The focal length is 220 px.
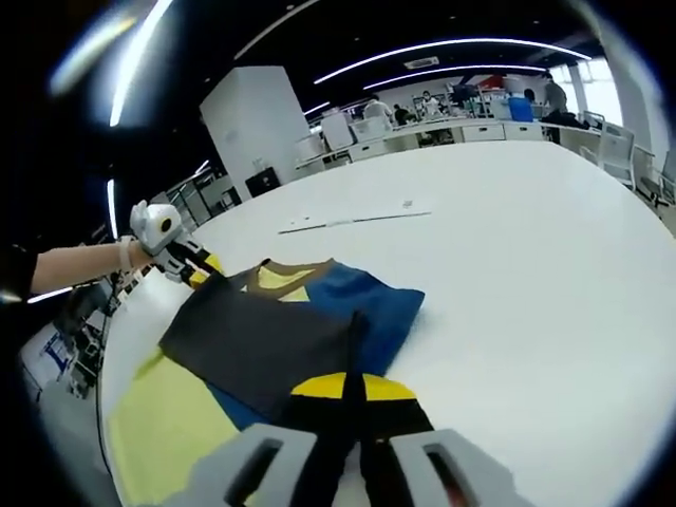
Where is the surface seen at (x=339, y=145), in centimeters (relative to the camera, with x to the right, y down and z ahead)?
(-12.2, -131.5, 207.3)

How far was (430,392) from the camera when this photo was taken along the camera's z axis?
10.6cm

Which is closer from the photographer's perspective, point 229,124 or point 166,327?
point 166,327

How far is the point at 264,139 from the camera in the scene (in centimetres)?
229.2

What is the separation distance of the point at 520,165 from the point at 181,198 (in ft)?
20.940

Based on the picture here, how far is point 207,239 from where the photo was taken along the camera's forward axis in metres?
0.765

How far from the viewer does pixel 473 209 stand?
245 mm

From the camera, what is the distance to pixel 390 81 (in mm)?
4108

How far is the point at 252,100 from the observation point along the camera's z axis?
201.8 centimetres

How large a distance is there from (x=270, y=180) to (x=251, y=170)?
41.7 centimetres

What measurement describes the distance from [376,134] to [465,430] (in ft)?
7.550

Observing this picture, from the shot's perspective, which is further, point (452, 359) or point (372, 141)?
point (372, 141)

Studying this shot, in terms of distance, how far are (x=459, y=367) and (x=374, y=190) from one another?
1.291 ft

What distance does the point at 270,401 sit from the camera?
123mm

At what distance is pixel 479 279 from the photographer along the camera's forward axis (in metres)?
0.158

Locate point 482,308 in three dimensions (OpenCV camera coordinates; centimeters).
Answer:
(9.2, 2.7, 13.5)

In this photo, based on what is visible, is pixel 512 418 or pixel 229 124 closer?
pixel 512 418

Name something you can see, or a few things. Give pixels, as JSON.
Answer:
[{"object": "wide white table", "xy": [550, 275]}]
